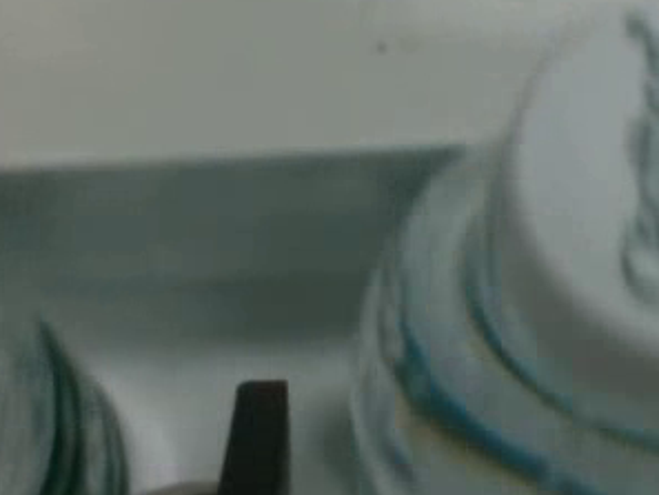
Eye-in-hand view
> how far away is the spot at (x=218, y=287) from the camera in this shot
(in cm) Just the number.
30.4
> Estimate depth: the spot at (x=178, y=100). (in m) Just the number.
0.334
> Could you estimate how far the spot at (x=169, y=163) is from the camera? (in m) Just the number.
0.257
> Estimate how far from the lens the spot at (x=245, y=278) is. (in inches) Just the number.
12.0
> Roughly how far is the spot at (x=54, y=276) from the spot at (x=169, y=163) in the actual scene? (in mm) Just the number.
55
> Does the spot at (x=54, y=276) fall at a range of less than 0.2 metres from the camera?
No
